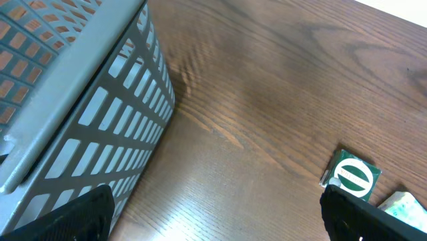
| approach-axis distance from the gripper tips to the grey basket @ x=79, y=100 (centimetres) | 3.2 |
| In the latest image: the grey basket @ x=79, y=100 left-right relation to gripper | left |
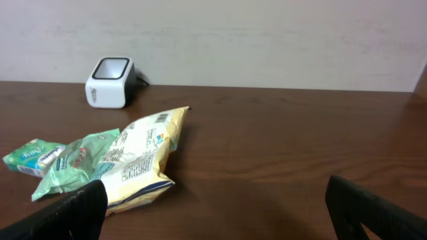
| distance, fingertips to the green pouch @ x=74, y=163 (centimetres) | 26.1 |
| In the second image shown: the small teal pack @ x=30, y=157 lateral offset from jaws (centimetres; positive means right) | -26.4 |
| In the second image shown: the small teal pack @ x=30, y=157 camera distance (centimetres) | 31.1 |
